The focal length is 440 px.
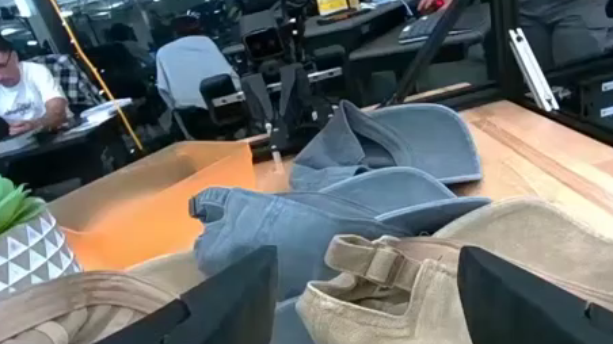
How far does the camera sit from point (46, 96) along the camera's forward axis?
2.593 m

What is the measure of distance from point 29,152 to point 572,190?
2.095 meters

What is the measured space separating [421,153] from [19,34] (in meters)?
3.724

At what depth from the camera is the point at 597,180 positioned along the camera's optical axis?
435mm

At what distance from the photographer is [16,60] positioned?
258.1 centimetres

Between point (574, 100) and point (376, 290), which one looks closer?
point (376, 290)

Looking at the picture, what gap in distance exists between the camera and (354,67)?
124.6 centimetres

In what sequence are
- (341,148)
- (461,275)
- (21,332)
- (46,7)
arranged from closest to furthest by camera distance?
1. (461,275)
2. (21,332)
3. (341,148)
4. (46,7)

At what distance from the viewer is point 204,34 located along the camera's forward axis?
3.538 metres

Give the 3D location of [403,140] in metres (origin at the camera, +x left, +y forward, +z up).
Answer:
(-0.131, 0.586, 0.043)

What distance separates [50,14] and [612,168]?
3704 millimetres

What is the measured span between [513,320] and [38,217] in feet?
1.313

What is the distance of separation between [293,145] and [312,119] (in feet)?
0.179

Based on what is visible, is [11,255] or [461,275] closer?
[461,275]

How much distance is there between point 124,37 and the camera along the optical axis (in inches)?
137.33

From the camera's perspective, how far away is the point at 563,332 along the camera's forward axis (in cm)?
6.4

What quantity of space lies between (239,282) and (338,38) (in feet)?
4.026

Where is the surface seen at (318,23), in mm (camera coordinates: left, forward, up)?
(-40, 1440, 480)

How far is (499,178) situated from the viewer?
493mm

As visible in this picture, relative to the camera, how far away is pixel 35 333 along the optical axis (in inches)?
13.67

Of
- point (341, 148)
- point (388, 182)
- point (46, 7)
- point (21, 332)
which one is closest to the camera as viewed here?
point (21, 332)

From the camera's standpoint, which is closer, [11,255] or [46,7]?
[11,255]

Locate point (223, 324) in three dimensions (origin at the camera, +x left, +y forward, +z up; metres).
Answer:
(0.012, 0.065, -0.023)
